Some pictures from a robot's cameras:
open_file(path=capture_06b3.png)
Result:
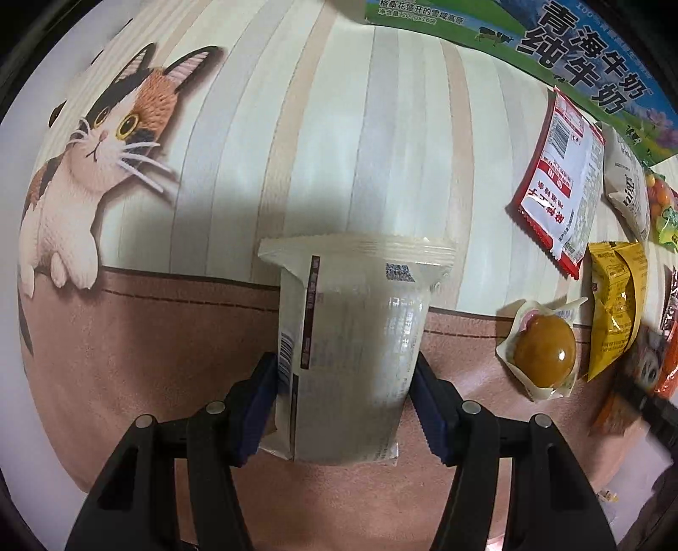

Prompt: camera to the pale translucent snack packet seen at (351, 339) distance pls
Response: About 8.7 cm.

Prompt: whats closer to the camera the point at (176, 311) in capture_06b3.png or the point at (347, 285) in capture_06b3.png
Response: The point at (347, 285) in capture_06b3.png.

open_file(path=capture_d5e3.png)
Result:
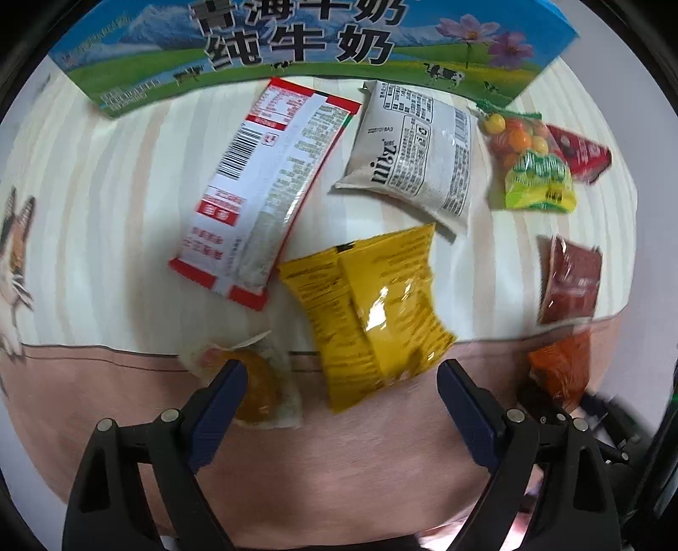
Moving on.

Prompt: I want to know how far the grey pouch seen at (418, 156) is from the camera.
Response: About 13.8 cm.

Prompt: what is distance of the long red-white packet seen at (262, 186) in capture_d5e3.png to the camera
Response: About 13.6 cm.

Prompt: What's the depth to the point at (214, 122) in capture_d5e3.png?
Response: About 12.8 cm.

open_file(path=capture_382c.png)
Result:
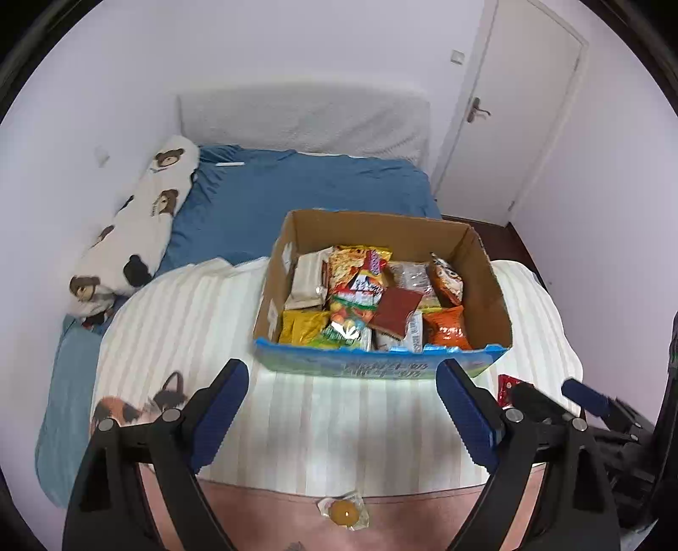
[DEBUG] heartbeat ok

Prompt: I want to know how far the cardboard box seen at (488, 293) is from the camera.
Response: About 37.3 cm.

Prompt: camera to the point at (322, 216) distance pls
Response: About 44.2 cm.

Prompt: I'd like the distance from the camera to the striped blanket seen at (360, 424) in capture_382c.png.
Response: About 30.5 cm.

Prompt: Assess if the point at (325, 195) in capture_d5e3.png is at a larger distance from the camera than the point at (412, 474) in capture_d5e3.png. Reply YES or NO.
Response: NO.

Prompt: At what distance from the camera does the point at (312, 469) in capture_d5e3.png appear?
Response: About 15.5 cm.

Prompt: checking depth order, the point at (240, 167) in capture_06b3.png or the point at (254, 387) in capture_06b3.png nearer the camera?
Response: The point at (254, 387) in capture_06b3.png.

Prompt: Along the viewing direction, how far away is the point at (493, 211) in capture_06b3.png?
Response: About 12.0 cm.

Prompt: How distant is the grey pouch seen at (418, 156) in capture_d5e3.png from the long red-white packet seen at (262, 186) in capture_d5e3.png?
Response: About 9.4 cm.

